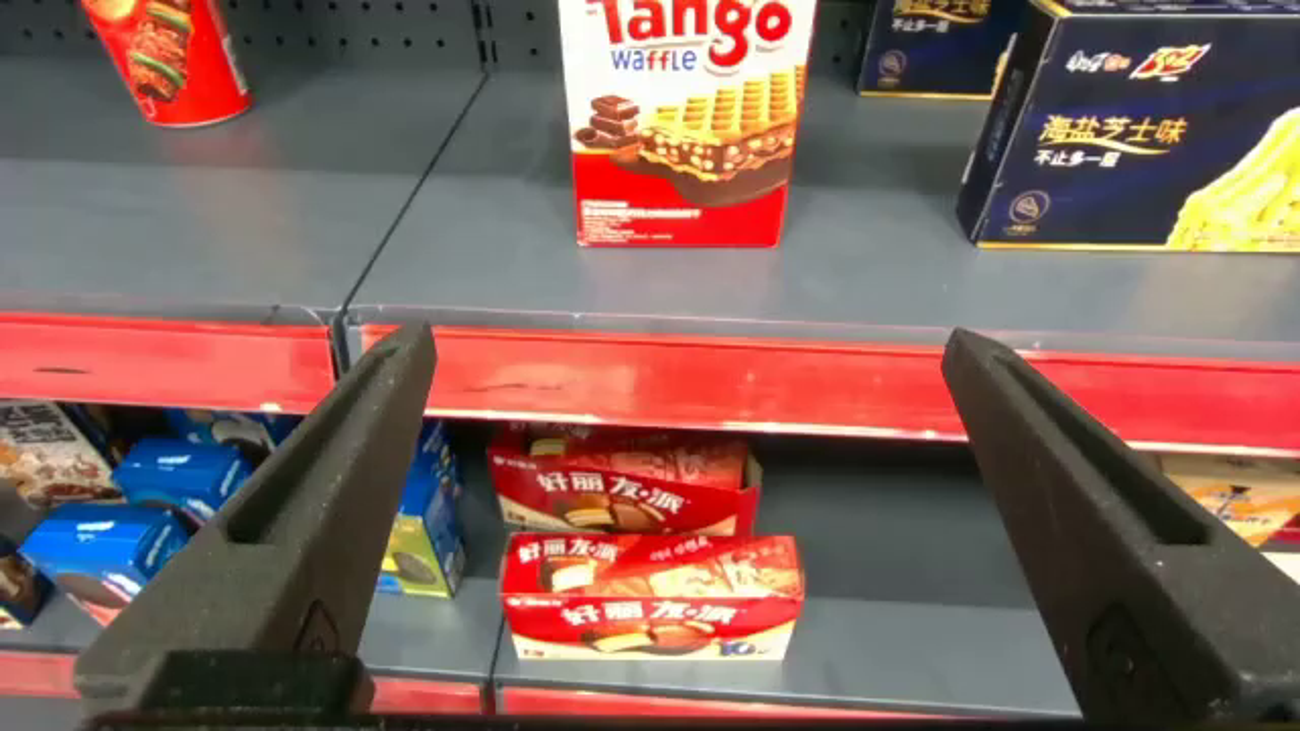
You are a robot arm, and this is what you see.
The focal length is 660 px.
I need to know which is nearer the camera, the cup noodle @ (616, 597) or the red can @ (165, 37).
red can
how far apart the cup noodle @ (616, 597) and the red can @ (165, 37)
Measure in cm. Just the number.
47.0
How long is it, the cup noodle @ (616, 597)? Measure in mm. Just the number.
227
